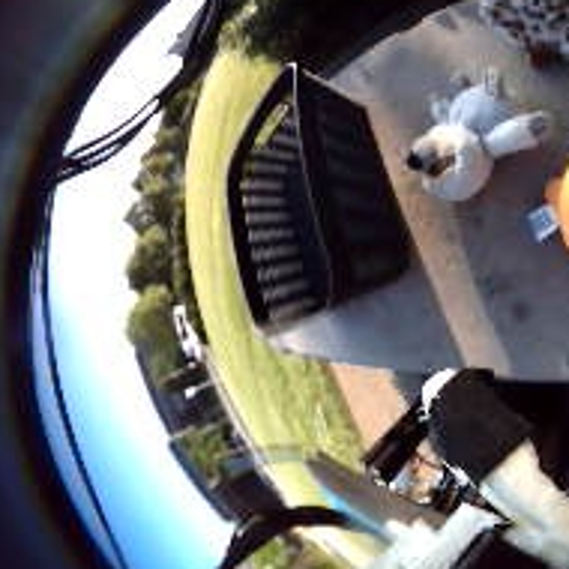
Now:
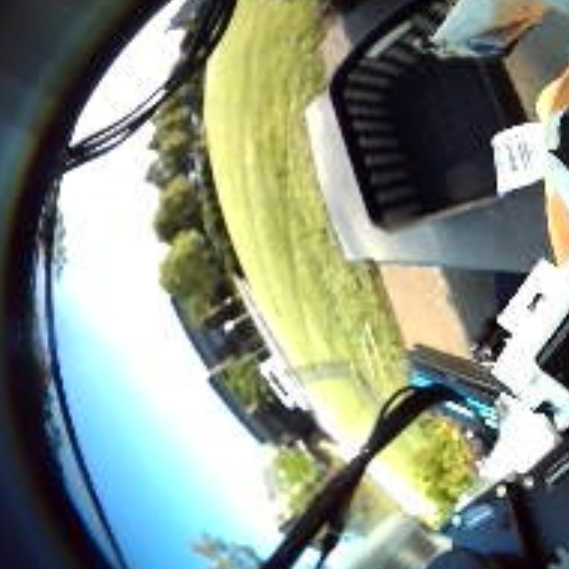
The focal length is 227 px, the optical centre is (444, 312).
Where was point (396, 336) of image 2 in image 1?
[347, 420]
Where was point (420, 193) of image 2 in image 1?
[311, 288]
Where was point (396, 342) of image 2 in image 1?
[348, 426]
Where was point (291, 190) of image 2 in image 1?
hidden
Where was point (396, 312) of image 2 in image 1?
[345, 395]
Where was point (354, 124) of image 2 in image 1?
[247, 217]
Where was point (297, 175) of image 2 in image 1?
hidden
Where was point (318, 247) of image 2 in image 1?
hidden
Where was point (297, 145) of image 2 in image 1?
hidden
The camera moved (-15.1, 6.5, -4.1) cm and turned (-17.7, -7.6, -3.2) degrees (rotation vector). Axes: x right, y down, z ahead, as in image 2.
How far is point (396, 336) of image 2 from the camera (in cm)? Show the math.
Same point in image 1: (347, 420)
Lens distortion: too large to triangulate
Estimated depth ~ 201.1 cm
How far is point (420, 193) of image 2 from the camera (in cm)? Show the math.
Same point in image 1: (311, 288)
Lens distortion: too large to triangulate
Estimated depth ~ 46.9 cm
